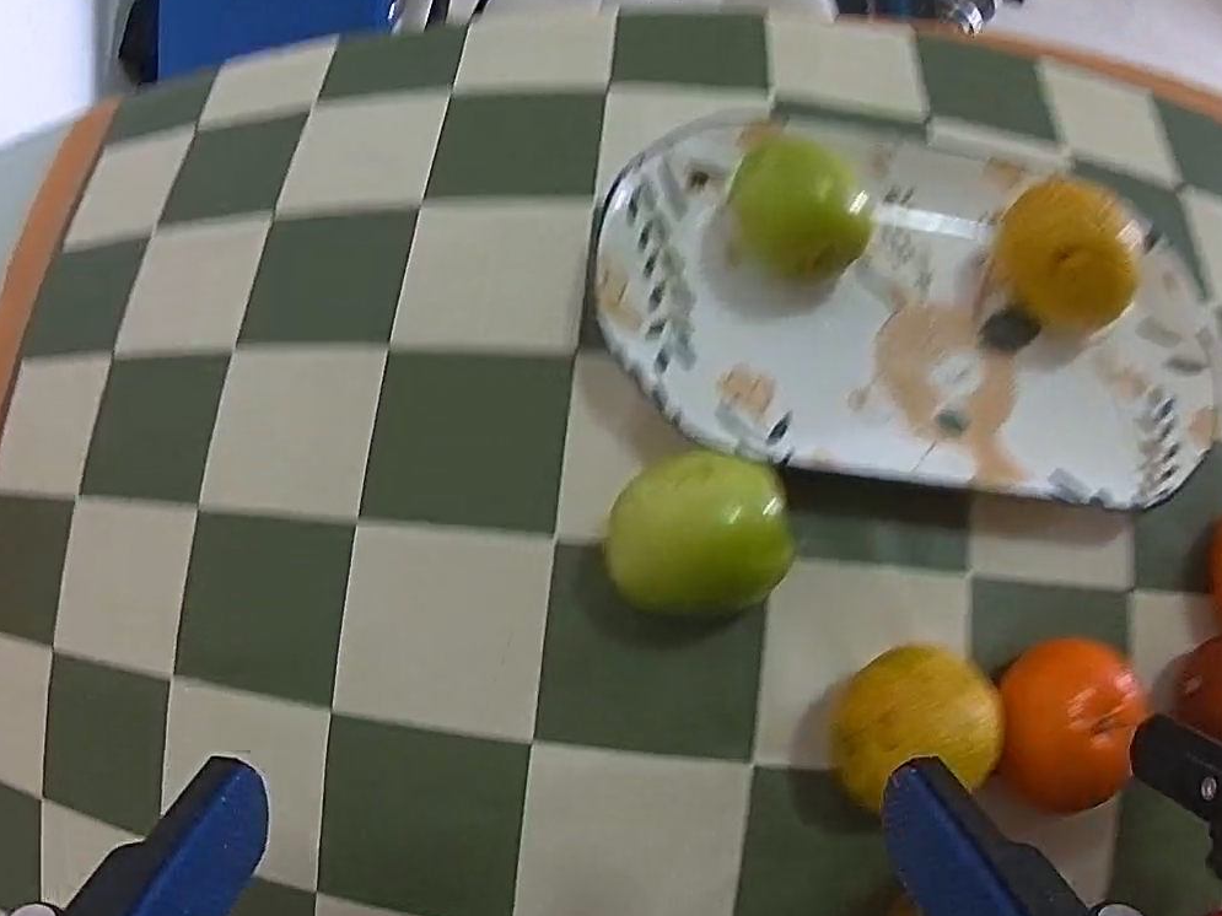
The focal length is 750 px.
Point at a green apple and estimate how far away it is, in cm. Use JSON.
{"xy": [698, 537], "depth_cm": 22.5}
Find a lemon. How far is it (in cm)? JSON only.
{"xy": [1066, 238], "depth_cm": 21.9}
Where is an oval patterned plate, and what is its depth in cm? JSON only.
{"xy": [895, 371], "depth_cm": 27.2}
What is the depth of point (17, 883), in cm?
28.1
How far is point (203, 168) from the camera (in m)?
0.349
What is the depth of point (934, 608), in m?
0.260
